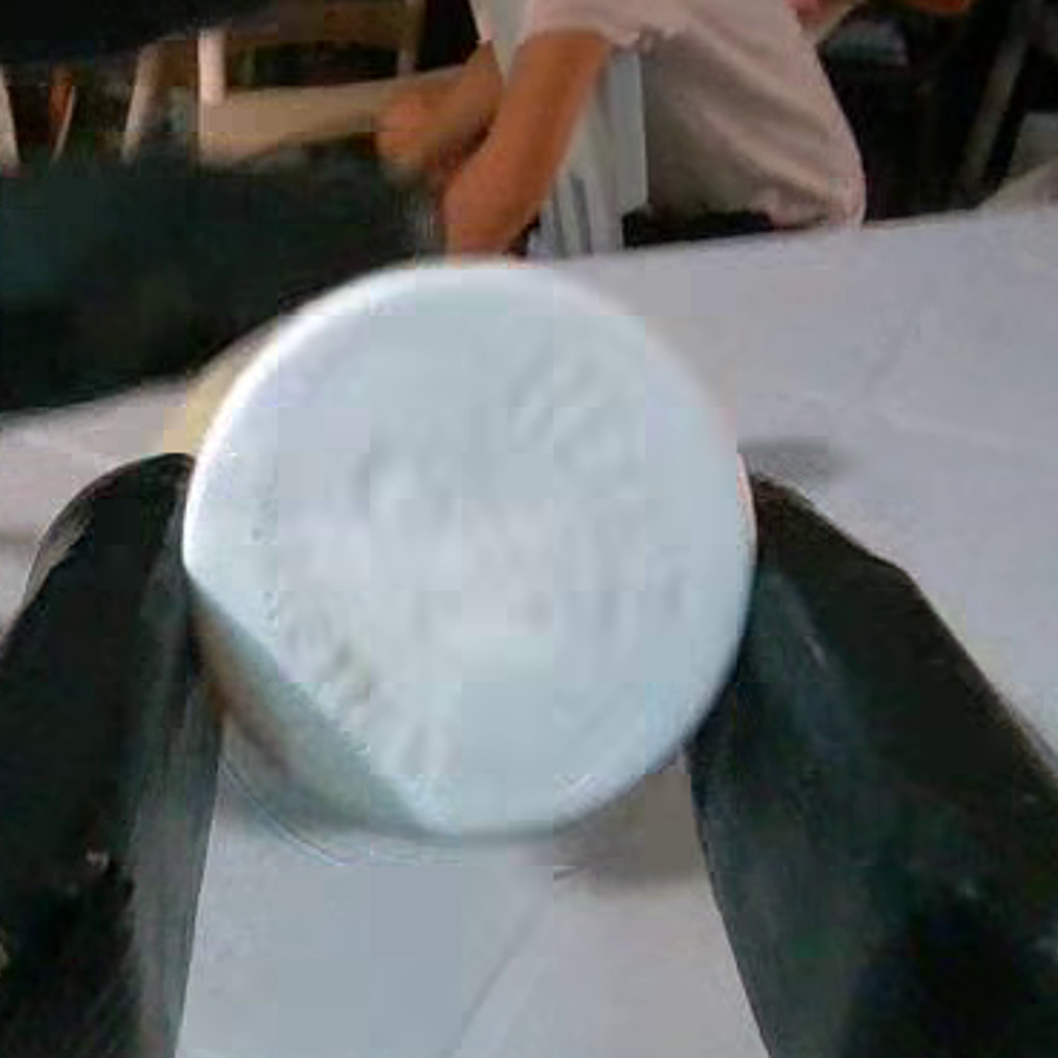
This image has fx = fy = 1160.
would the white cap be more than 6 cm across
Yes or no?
No
